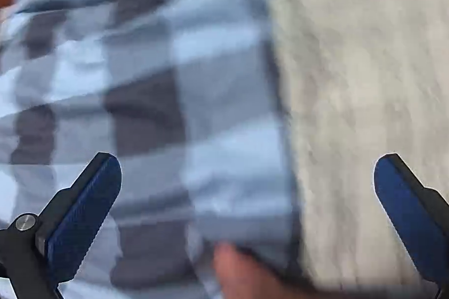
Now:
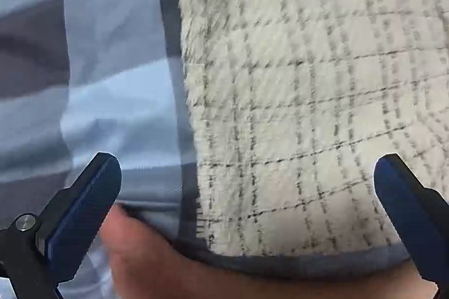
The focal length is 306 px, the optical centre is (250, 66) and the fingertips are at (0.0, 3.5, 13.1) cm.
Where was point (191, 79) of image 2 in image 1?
[294, 133]
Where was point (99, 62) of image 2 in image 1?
[212, 122]
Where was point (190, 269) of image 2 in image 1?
out of view
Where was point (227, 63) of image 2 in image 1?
[326, 116]
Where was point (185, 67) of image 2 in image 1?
[288, 123]
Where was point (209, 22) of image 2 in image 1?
[307, 80]
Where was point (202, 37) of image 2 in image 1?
[302, 94]
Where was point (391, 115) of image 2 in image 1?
out of view
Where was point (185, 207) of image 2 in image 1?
[293, 247]
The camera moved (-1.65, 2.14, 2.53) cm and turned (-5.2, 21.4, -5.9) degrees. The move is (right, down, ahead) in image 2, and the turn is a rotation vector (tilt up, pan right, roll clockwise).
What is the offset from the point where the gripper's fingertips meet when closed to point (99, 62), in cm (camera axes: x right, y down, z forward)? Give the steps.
In image 1: (212, 122)
Lens distortion: too large to triangulate
Depth by eye ≈ 20.8 cm
Right of the camera ≈ -11.2 cm
Down from the camera ≈ -0.3 cm
From the fingertips = (right, down, depth) - fingertips = (-11.2, -0.3, 20.8) - (0.0, 3.5, 13.1) = (-11.2, -3.8, 7.7) cm
Would the fingertips close on that exact spot? no
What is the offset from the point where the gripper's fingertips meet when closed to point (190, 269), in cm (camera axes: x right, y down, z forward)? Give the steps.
In image 1: out of view, so can't triangulate
Depth by eye ≈ 16.0 cm
Right of the camera ≈ -3.8 cm
Down from the camera ≈ 12.9 cm
From the fingertips = (right, down, depth) - fingertips = (-3.8, 12.9, 16.0) - (0.0, 3.5, 13.1) = (-3.8, 9.4, 2.9) cm
Would the fingertips close on that exact spot? no
